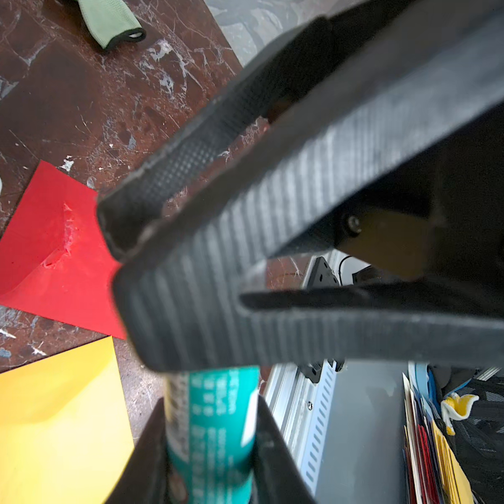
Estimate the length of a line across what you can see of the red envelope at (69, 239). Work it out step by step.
Physical span ≈ 10.8 cm
Edges: (48, 318), (85, 185)
Span in pixels = √((85 - 48)² + (318 - 185)²) = 138 px
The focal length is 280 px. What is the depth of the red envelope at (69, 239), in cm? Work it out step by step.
Depth = focal length · physical span / span in pixels = 280 · 10.8 / 138 = 21.9 cm
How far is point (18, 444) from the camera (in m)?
0.177
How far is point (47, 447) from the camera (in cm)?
18.6
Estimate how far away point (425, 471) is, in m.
0.499
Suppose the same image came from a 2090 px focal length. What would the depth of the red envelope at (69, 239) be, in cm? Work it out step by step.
Depth = focal length · physical span / span in pixels = 2090 · 10.8 / 138 = 163.6 cm
